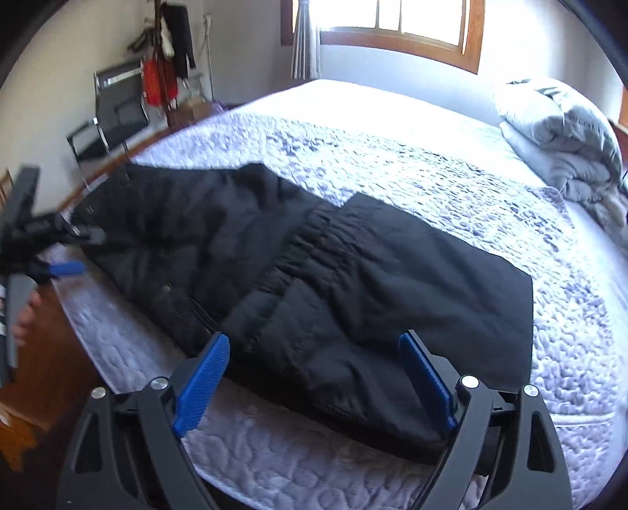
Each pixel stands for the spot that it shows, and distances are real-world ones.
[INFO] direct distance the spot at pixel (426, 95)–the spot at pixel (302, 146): 168.9cm
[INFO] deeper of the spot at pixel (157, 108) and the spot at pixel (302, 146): the spot at pixel (157, 108)
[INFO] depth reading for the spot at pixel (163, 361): 20.5cm
